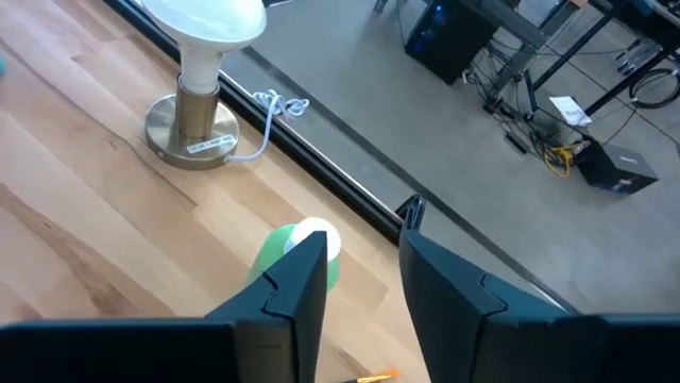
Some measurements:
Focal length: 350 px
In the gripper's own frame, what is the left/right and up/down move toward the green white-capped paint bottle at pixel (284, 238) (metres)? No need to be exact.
Move 0.04 metres to the left and 0.04 metres down.
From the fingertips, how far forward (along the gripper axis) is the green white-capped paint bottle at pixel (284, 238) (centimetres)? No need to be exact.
8 centimetres in the pointing direction.
